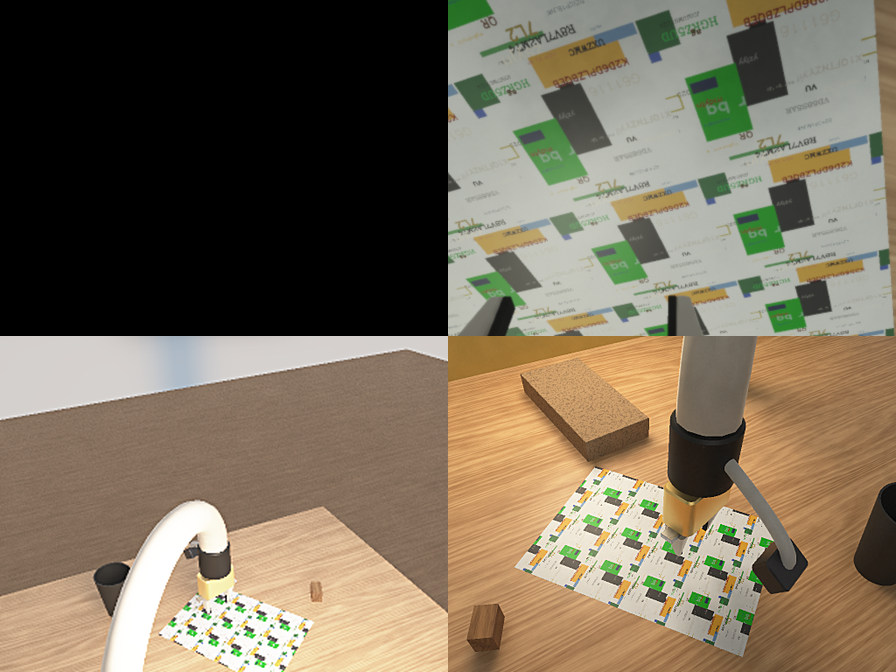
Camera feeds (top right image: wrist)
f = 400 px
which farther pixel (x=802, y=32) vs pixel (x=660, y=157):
Pixel (x=660, y=157)
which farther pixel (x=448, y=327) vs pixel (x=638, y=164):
Pixel (x=448, y=327)
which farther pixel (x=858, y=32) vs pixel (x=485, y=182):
Pixel (x=485, y=182)
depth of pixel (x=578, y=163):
14 cm
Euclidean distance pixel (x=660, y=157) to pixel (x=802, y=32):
6 cm
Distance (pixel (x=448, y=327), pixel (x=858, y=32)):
22 cm
